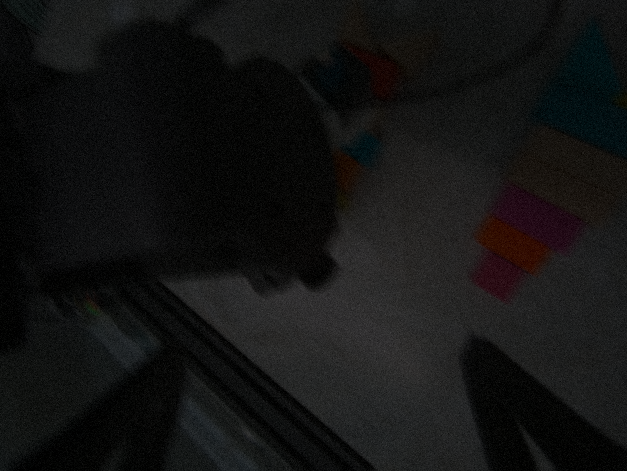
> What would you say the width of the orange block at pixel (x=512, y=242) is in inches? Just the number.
0.9
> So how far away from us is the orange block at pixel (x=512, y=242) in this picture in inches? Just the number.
9.4
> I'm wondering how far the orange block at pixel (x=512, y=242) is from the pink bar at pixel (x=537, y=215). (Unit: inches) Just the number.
1.0
